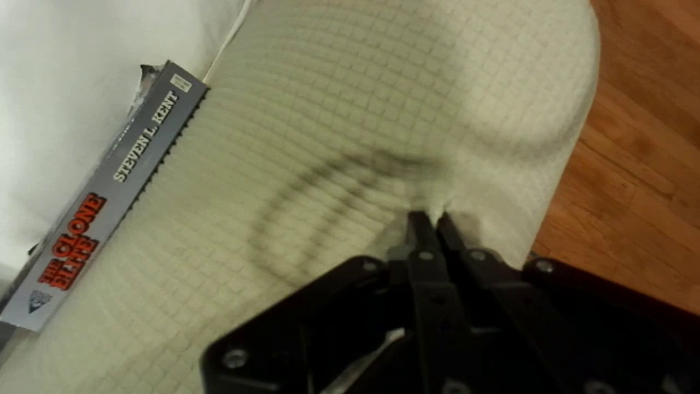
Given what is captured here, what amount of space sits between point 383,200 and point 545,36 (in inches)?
4.18

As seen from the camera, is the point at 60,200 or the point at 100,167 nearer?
the point at 100,167

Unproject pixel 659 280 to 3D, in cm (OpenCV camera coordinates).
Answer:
(76.6, 20.5, 100.3)

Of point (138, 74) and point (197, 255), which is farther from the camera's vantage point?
point (138, 74)

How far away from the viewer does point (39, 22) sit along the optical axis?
29.7 centimetres

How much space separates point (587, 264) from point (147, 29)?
100.1 cm

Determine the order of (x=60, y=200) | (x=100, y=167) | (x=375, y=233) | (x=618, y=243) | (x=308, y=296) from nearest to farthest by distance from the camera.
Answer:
(x=308, y=296), (x=375, y=233), (x=100, y=167), (x=60, y=200), (x=618, y=243)

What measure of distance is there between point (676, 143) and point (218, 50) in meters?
1.17

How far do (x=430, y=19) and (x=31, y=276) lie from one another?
0.25 meters

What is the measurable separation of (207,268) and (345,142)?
0.250 ft

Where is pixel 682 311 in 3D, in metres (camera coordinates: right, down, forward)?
(0.082, 0.028, 0.100)

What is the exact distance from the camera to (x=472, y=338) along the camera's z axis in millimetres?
87

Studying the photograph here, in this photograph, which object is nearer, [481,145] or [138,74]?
[481,145]

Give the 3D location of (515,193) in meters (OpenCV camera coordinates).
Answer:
(0.072, -0.002, 0.177)

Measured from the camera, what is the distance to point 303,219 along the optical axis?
0.17 meters

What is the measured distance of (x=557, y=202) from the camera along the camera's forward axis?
943mm

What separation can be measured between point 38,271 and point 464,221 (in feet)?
0.76

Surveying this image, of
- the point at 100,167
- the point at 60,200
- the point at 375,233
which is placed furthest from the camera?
the point at 60,200

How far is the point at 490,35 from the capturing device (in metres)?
0.17

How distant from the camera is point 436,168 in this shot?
0.535ft

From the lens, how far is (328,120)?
17.0cm

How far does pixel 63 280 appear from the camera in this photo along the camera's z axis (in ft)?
0.75

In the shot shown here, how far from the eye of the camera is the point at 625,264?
978mm
